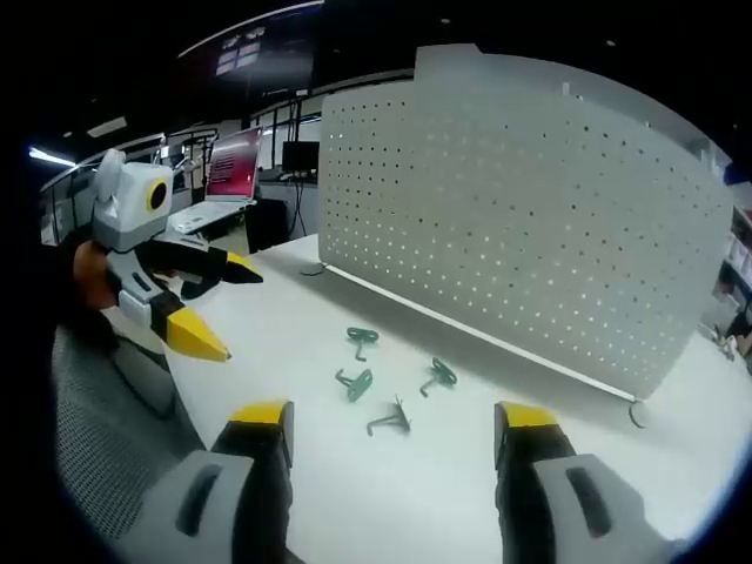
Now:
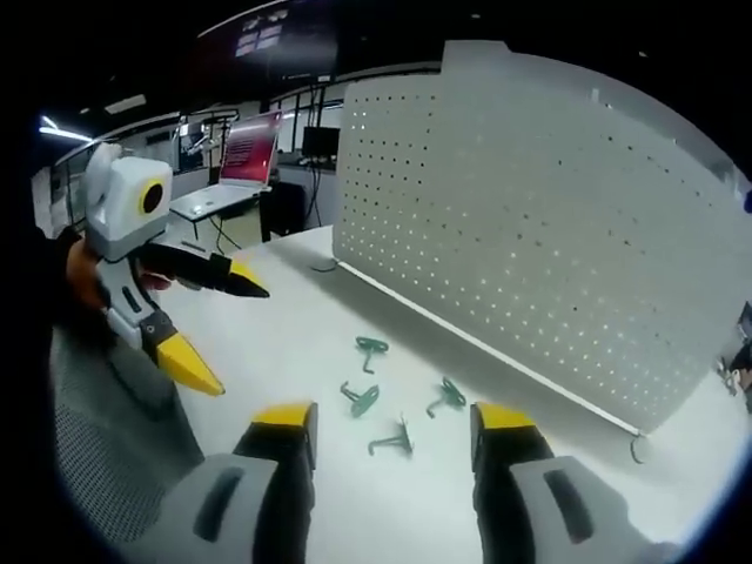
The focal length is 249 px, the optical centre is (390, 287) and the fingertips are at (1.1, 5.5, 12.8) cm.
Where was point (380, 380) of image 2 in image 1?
[373, 365]
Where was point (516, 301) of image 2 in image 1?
[495, 282]
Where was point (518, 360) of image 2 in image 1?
[502, 338]
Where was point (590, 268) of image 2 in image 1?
[569, 246]
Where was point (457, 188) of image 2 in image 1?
[432, 185]
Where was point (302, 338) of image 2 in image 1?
[295, 334]
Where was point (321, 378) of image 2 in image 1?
[315, 369]
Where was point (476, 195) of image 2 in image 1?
[450, 190]
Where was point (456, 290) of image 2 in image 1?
[438, 279]
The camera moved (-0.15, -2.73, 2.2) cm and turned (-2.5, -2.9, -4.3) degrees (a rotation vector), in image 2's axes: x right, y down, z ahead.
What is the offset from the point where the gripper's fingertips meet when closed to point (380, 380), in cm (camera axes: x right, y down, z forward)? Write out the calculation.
Same point in image 1: (373, 365)
Lens distortion: small
Without the rotation = (373, 365) rotated by (2.5, 2.9, 4.3) degrees = (380, 352)
Parallax in y = 352 - 380 = -28 px
Pixels from centre = 352 - 287 = 65 px
Depth = (focal length * move down - pixels from centre * move ahead) / parallax = (249 * (-2.73) - 65 * 2.2) / (-28) = (-679.77 - 143) / (-28) = -822.77 / (-28) = 29.4 cm
Right of the camera: about -1.1 cm
Down from the camera: about 11.5 cm
From the fingertips = (right, down, depth) - fingertips = (-1.1, 11.5, 29.4) - (1.1, 5.5, 12.8) = (-2.2, 6.0, 16.6) cm
Between the fingers? no
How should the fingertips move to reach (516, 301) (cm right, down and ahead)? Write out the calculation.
Same point in image 1: (495, 282)
Lens distortion: small
Without the rotation = (495, 282) rotated by (2.5, 2.9, 4.3) degrees = (511, 279)
Parallax in y = 279 - 301 = -22 px
Pixels from centre = 279 - 287 = -8 px
Depth = (focal length * move down - pixels from centre * move ahead) / parallax = (249 * (-2.73) - (-8) * 2.2) / (-22) = (-679.77 - (-17.6)) / (-22) = -662.17 / (-22) = 30.1 cm
Right of the camera: about 16.8 cm
Down from the camera: about 1.9 cm
From the fingertips = (right, down, depth) - fingertips = (16.8, 1.9, 30.1) - (1.1, 5.5, 12.8) = (15.7, -3.6, 17.3) cm
Between the fingers? no
